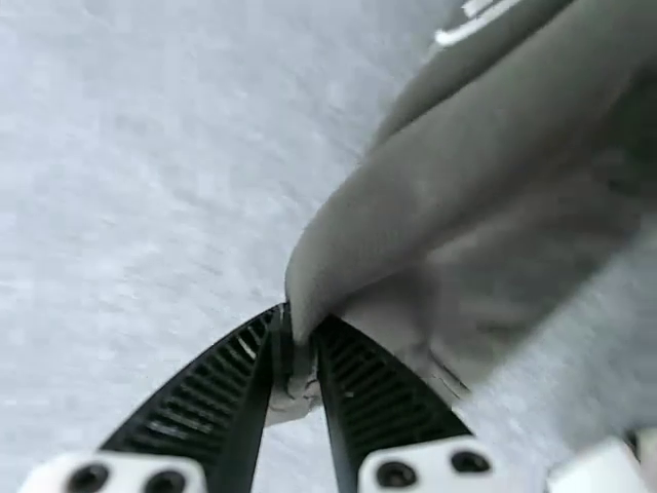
- Please tell me the depth of the spot at [311, 134] as seen from the camera.
A. 17.3 in
B. 10.9 in
- B
- Is the spot at [190, 167] nearer the camera than the spot at [227, 419], or is it the reverse?
A. the spot at [190, 167]
B. the spot at [227, 419]
- B
- Between the spot at [213, 374] and the spot at [44, 297], how much farther out is the latter?
A. 4.6 in
B. 10.0 in
- B
- How far does the camera sit from the spot at [253, 267]?
A. 22.5 in
B. 11.8 in
- B
- What's the depth of the spot at [94, 298] in this frame?
A. 6.7 in
B. 13.5 in
C. 1.6 in
D. 3.3 in
- B
- Please compute the straight-line distance between the spot at [253, 267] and the spot at [44, 297].
A. 25.4 in
B. 48.8 in
C. 13.3 in
D. 6.9 in
- D
- Not the pixel distance, the real one: how far is the spot at [311, 134] from the spot at [227, 419]?
A. 88.5 in
B. 18.3 in
C. 8.3 in
D. 40.3 in
- C
